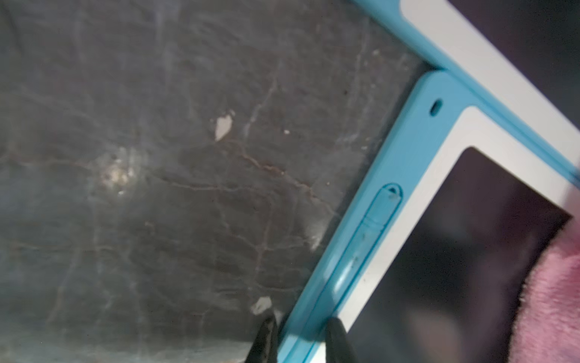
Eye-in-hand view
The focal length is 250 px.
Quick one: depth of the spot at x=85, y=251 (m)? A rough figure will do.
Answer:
Close to 0.07 m.
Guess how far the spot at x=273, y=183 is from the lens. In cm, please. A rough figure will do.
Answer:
The depth is 7 cm.
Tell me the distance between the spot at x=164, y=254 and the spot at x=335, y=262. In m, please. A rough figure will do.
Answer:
Somewhere around 0.05 m.
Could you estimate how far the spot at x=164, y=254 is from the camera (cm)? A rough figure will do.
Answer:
Its depth is about 7 cm.
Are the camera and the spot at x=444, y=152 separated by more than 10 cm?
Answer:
no
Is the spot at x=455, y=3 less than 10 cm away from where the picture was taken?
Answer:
yes
